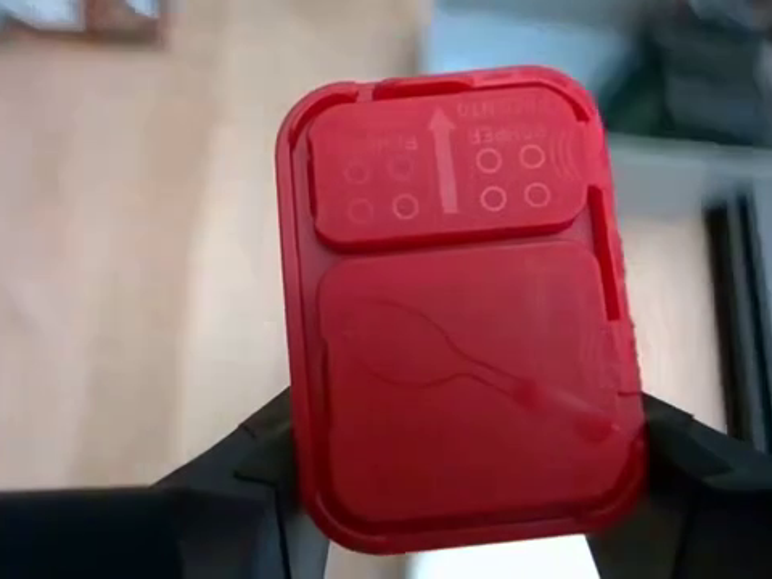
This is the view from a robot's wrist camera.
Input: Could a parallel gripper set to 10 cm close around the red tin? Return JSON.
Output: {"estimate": true}
